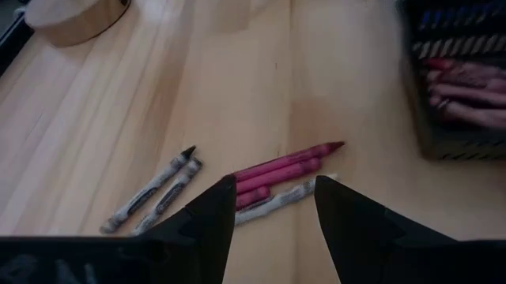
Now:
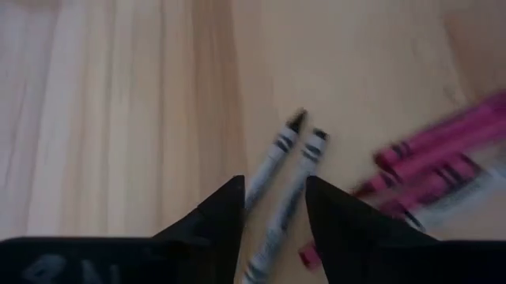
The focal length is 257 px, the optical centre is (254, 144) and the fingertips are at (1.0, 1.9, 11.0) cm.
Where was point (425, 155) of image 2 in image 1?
[245, 182]
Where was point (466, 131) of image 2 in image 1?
[271, 171]
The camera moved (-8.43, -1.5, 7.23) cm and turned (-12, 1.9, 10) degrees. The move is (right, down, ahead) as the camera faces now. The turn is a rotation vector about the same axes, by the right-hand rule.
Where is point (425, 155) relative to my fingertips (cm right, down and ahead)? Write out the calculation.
In image 1: (245, 182)
Lens distortion: small
With the camera's turn undone = (245, 182) rotated by (12, -1.9, -10) degrees = (239, 130)
Disparity in x = 239 - 425 = -186 px
Pixels from centre = 239 - 254 = -15 px
Depth = (focal length · move right - pixels from centre · move ahead) / disparity = (257 · (-8.43) - (-15) · 7.23) / (-186) = (-2166.51 - (-108.45)) / (-186) = -2058.06 / (-186) = 11.1 cm
Right of the camera = (x - centre x) · depth / focal length = (425 - 254) · 11.1 / 257 = 7.4 cm
Down from the camera = (y - centre y) · depth / focal length = (155 - 144) · 11.1 / 257 = 0.5 cm
Offset = (right, down, depth) - fingertips = (7.4, 0.5, 11.1) - (1.0, 1.9, 11.0) = (6.4, -1.4, 0.1) cm
If I closed now, would that point be between the fingertips? no
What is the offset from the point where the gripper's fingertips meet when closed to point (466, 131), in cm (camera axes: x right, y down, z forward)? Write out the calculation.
In image 1: (271, 171)
Lens distortion: small
With the camera's turn undone = (271, 171) rotated by (12, -1.9, -10) degrees = (262, 115)
Disparity in x = 262 - 466 = -204 px
Pixels from centre = 262 - 254 = 8 px
Depth = (focal length · move right - pixels from centre · move ahead) / disparity = (257 · (-8.43) - 8 · 7.23) / (-204) = (-2166.51 - 57.84) / (-204) = -2224.35 / (-204) = 10.9 cm
Right of the camera = (x - centre x) · depth / focal length = (466 - 254) · 10.9 / 257 = 9.0 cm
Down from the camera = (y - centre y) · depth / focal length = (131 - 144) · 10.9 / 257 = -0.6 cm
Offset = (right, down, depth) - fingertips = (9.0, -0.6, 10.9) - (1.0, 1.9, 11.0) = (8.0, -2.5, -0.1) cm
If I closed now, would that point be between the fingertips? no
